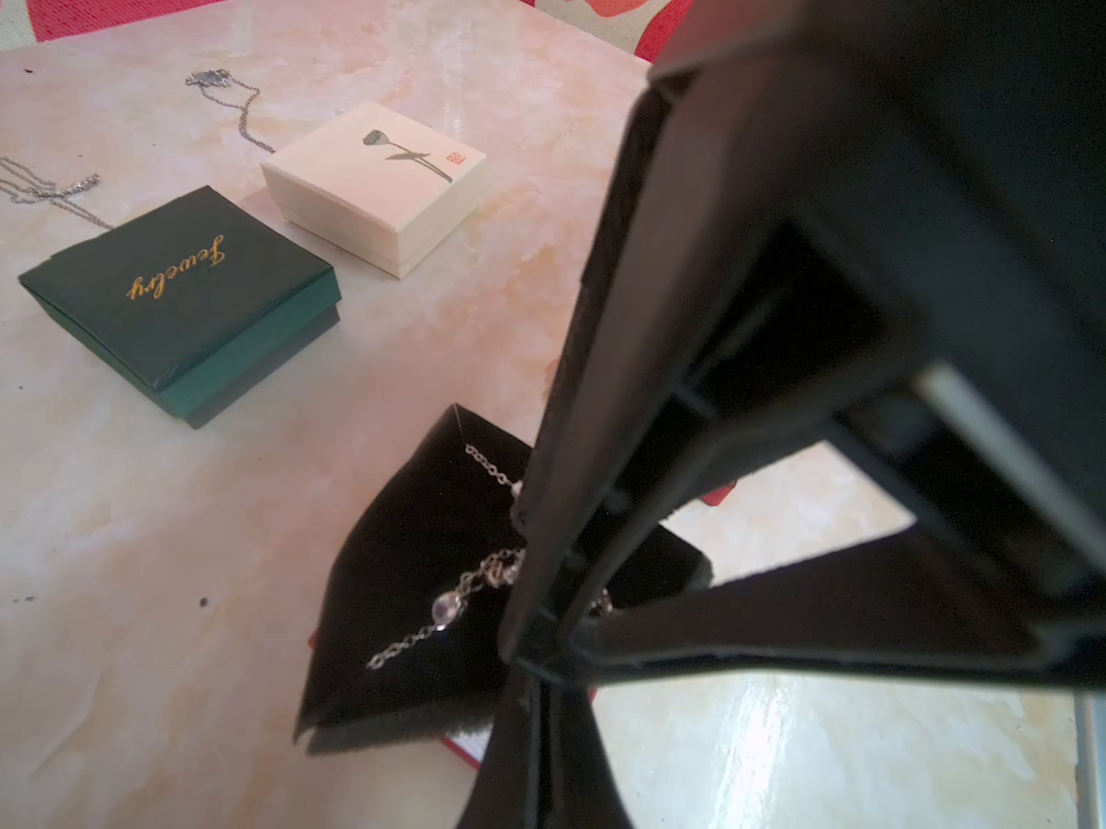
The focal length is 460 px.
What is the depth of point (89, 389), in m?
0.20
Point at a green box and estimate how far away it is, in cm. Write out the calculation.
Location: (177, 302)
Edges: (133, 219), (258, 382)
Apparent span = √((258 - 133)² + (382 - 219)²) = 205 px
Physical span ≈ 8.9 cm
Depth = focal length · physical span / apparent span = 460 · 8.9 / 205 = 20.0 cm
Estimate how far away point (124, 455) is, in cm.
18.8
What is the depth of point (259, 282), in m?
0.20
